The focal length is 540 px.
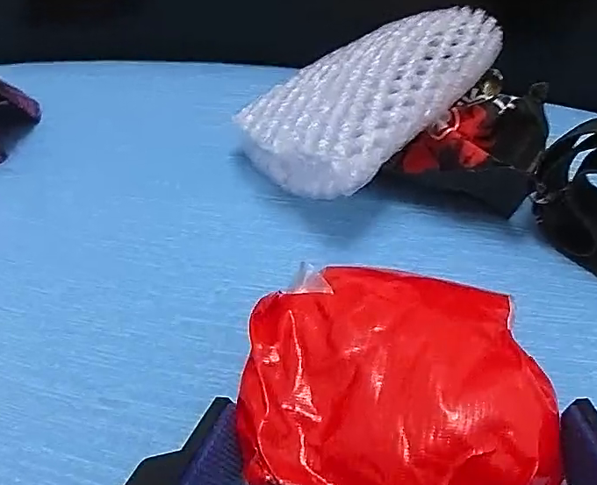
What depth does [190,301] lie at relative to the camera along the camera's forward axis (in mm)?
157

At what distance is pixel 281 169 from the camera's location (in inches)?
6.78

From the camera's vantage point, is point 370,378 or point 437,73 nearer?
point 370,378

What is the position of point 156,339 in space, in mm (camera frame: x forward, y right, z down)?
(148, -41, 27)

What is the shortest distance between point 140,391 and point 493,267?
11.2cm

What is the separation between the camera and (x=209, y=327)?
0.494ft

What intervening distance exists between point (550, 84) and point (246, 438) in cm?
20.0

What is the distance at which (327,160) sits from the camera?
15.7 cm

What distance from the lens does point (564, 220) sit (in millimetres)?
161

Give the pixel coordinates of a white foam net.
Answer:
[379, 108]

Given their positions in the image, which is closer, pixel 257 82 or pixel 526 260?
pixel 526 260

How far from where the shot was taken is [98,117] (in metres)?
0.219

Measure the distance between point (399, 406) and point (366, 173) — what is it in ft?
0.249

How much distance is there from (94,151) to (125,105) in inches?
1.21

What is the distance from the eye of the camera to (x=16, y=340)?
148 millimetres

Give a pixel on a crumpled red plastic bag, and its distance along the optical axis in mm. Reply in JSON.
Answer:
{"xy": [406, 406], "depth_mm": 100}

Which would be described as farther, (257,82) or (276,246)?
(257,82)

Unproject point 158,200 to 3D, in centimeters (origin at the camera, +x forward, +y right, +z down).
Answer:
(18.5, -4.9, -1.5)

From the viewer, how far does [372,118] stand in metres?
0.161
